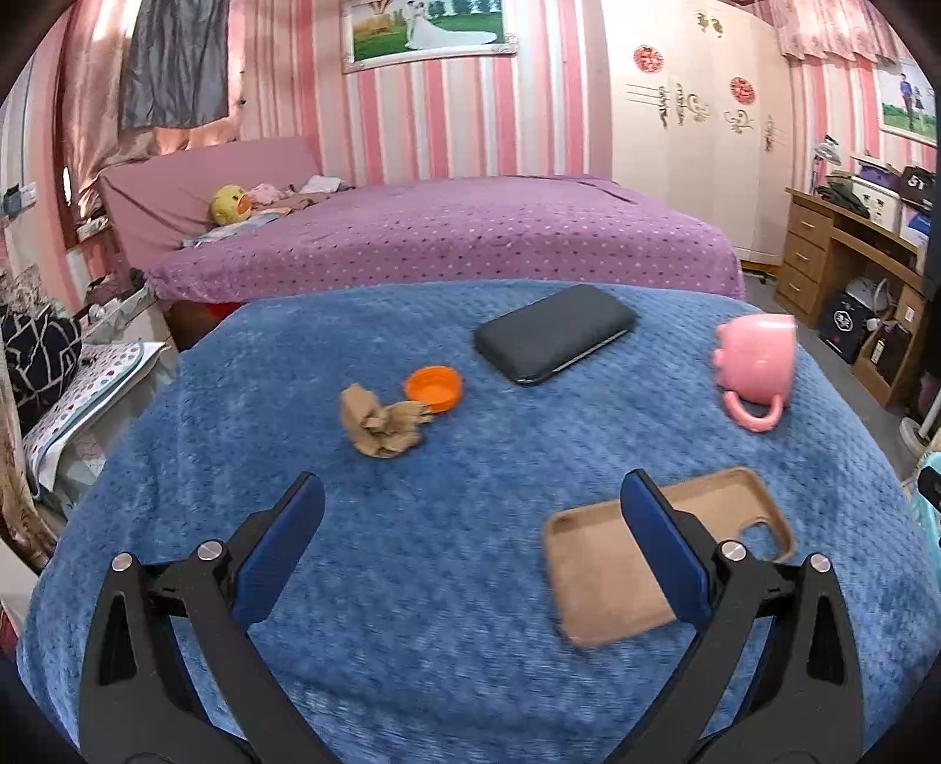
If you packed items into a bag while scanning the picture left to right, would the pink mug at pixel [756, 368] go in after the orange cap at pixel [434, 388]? yes
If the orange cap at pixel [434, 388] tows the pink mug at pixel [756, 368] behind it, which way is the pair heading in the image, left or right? left
